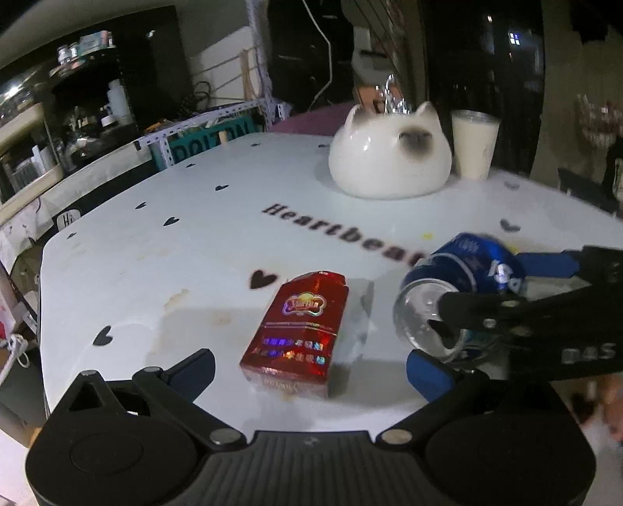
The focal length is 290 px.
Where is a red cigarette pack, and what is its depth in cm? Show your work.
Position in the image: (296, 331)
Edge pixels: (261, 322), (336, 337)
Size in pixels = sqrt((336 - 261)^2 + (337 - 322)^2) = 76 px
Actual size: about 5.1 cm
Distance = focal length * actual size / size in pixels = 290 * 5.1 / 76 = 19.5 cm
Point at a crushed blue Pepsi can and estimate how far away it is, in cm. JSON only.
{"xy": [477, 267], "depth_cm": 16.5}
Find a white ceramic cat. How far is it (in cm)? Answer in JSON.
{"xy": [389, 156], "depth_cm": 31.2}
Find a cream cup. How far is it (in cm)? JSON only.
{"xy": [473, 144], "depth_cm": 34.0}
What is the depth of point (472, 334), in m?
0.139
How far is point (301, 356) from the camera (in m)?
0.165
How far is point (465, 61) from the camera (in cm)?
159.7
